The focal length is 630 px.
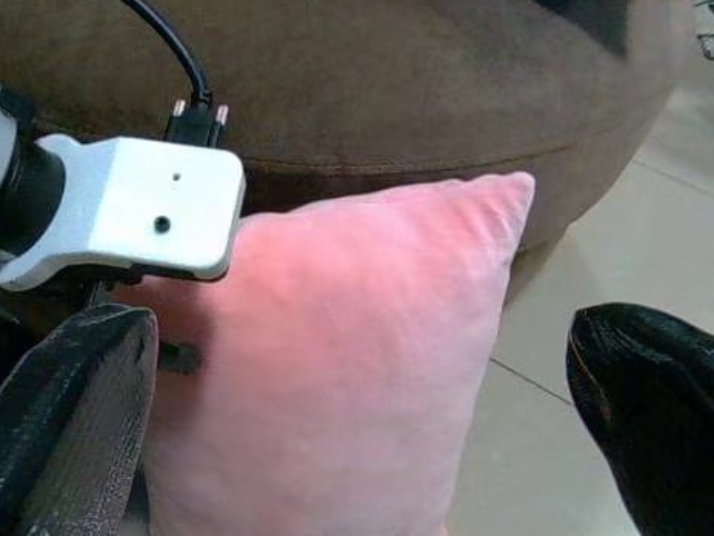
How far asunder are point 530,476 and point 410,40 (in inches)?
18.07

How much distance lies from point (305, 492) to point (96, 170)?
0.231 metres

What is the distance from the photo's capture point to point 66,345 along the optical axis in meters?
0.075

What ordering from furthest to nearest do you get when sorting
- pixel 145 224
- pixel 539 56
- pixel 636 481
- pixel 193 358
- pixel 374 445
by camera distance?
pixel 539 56
pixel 374 445
pixel 193 358
pixel 145 224
pixel 636 481

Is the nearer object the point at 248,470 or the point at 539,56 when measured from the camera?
the point at 248,470

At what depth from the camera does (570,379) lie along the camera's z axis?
0.342 ft

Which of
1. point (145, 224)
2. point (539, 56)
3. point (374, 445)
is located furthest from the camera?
point (539, 56)

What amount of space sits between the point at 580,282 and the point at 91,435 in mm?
844

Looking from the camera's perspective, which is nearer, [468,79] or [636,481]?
[636,481]

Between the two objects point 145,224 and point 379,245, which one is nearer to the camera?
point 145,224

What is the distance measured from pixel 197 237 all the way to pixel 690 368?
0.551 feet

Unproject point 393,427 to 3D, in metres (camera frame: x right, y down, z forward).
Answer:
(0.020, 0.094, 0.371)

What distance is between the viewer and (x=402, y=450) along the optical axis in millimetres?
389

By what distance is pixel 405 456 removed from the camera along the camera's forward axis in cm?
39.5

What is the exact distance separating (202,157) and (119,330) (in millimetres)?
152

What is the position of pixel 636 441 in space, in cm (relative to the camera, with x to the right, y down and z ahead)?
(3.7, 2.3, 8.6)

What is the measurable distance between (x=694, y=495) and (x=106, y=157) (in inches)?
8.27

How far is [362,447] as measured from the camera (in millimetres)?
366

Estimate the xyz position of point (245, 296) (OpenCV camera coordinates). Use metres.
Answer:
(-0.057, 0.014, 0.314)

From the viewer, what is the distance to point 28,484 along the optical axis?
5.9cm

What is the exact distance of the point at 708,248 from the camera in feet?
3.138

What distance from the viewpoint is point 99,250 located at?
0.212 m

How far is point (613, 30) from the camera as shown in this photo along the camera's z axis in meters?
0.485
